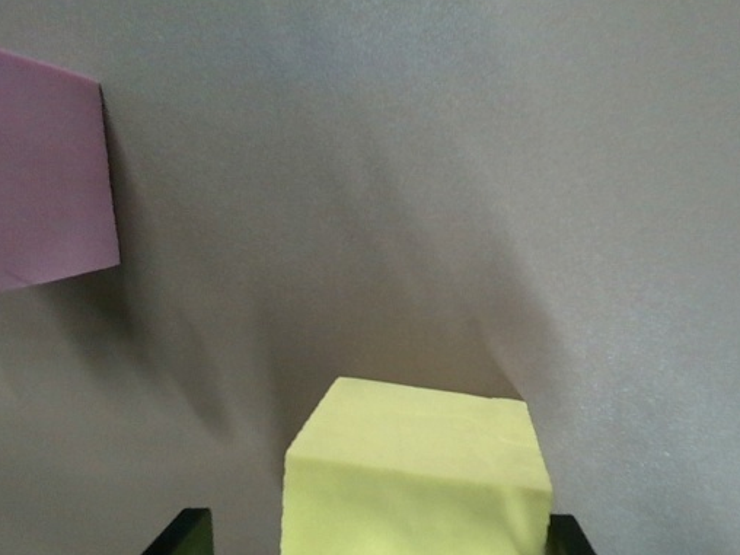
Question: In a Cartesian frame with y pointing up over the image, would subtracting the y of the pink block located at (26,172) from the y of the yellow block located at (418,497) give a negative or positive number?
Answer: negative

Question: A person faces the camera. To push the pink block located at (26,172) toward the yellow block located at (418,497), which way should they slide it, their left or right?
Answer: left

Question: Printing this photo line by line beginning at the top, would the pink block located at (26,172) start printing later than the yellow block located at (418,497)?
Answer: no

Question: Which way, right or left, would the pink block located at (26,172) travel in the picture if someone kicked it straight at the yellow block located at (418,497)?
Answer: right

